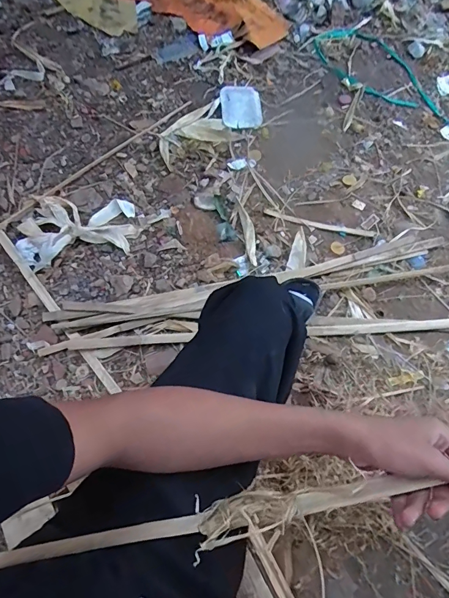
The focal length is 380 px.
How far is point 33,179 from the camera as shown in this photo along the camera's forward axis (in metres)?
1.078

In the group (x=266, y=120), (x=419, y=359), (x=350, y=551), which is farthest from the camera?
(x=266, y=120)

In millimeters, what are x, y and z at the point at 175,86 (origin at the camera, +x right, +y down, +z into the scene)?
(-153, -660, 1193)

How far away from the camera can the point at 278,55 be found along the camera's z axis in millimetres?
1238

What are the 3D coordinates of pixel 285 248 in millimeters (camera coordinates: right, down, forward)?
(159, -132, 1004)

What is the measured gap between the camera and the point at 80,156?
1108 mm

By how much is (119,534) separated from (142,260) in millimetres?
711

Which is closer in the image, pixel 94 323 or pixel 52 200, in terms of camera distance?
pixel 94 323

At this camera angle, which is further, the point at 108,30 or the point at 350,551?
the point at 108,30

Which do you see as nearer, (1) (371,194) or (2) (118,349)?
(2) (118,349)

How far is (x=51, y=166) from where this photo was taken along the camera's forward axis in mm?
1087

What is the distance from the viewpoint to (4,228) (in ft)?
3.312

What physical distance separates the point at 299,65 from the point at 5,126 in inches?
36.50

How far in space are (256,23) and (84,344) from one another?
1157 mm

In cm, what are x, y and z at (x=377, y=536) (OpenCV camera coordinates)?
(30.3, 47.2, 76.2)

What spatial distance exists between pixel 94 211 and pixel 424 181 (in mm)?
922

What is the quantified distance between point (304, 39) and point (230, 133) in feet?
1.540

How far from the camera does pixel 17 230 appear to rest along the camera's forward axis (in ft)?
3.314

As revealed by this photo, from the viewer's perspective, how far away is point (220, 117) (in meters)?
1.140

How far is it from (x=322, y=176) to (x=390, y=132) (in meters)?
0.268

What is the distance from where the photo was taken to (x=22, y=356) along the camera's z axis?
2.981 feet

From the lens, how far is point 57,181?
108.0cm

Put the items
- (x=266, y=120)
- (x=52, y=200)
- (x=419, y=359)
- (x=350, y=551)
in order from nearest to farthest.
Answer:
(x=350, y=551) < (x=419, y=359) < (x=52, y=200) < (x=266, y=120)
